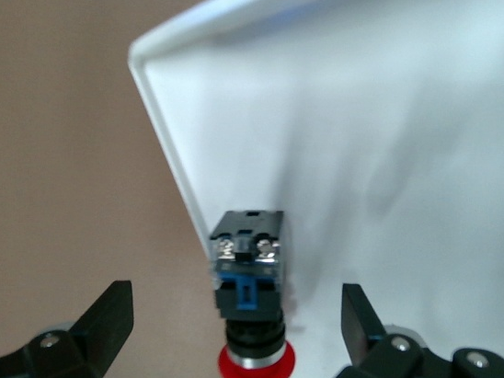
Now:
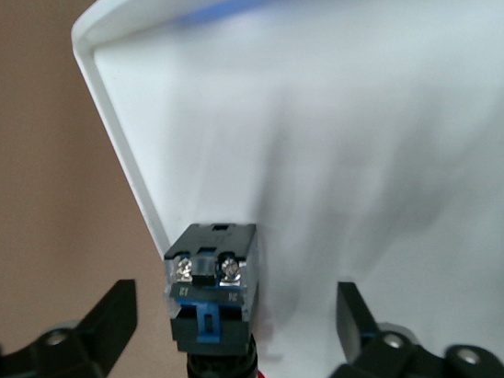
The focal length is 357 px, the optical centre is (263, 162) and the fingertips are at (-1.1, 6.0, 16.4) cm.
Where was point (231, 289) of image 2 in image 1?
[266, 264]
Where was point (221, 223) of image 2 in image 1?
[252, 210]
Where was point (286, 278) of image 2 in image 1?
[308, 258]
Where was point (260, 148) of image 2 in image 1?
[287, 144]
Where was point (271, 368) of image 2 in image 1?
[296, 337]
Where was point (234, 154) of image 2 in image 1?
[264, 150]
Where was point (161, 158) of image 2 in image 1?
[199, 154]
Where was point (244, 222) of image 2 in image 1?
[272, 209]
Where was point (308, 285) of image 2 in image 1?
[327, 266]
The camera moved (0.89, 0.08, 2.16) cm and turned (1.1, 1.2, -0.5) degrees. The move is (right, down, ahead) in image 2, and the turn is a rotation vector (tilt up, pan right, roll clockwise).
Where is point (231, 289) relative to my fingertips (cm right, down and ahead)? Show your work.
Match in image 1: (266, 264)
Lens distortion: small
With the camera's turn undone = (266, 264) rotated by (-1.1, -1.2, 0.5) degrees = (258, 271)
Disparity in x = 258 − 231 = 27 px
Pixels from centre = 258 − 263 = -5 px
Depth = (focal length × move right − pixels from centre × move ahead) ÷ disparity = (357 × 0.89 − (-5) × 2.16) ÷ 27 = (317.73 − (-10.8)) ÷ 27 = 328.53 ÷ 27 = 12.2 cm
Right of the camera = (x − centre x) × depth ÷ focal length = (231 − 263) × 12.2 ÷ 357 = -1.1 cm
Down from the camera = (y − centre y) × depth ÷ focal length = (289 − 162) × 12.2 ÷ 357 = 4.3 cm
From the fingertips = (right, down, depth) − fingertips = (-1.1, 4.3, 12.2) − (-1.1, 6.0, 16.4) = (0.0, -1.7, -4.2) cm
Between the fingers? no
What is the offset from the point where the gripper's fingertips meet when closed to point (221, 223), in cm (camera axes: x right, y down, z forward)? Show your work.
Match in image 1: (252, 210)
Lens distortion: small
With the camera's turn undone = (252, 210) rotated by (-1.1, -1.2, 0.5) degrees = (244, 217)
Disparity in x = 244 − 221 = 23 px
Pixels from centre = 244 − 263 = -19 px
Depth = (focal length × move right − pixels from centre × move ahead) ÷ disparity = (357 × 0.89 − (-19) × 2.16) ÷ 23 = (317.73 − (-41.04)) ÷ 23 = 358.77 ÷ 23 = 15.6 cm
Right of the camera = (x − centre x) × depth ÷ focal length = (221 − 263) × 15.6 ÷ 357 = -1.8 cm
Down from the camera = (y − centre y) × depth ÷ focal length = (223 − 162) × 15.6 ÷ 357 = 2.7 cm
From the fingertips = (right, down, depth) − fingertips = (-1.8, 2.7, 15.6) − (-1.1, 6.0, 16.4) = (-0.7, -3.3, -0.8) cm
Between the fingers? no
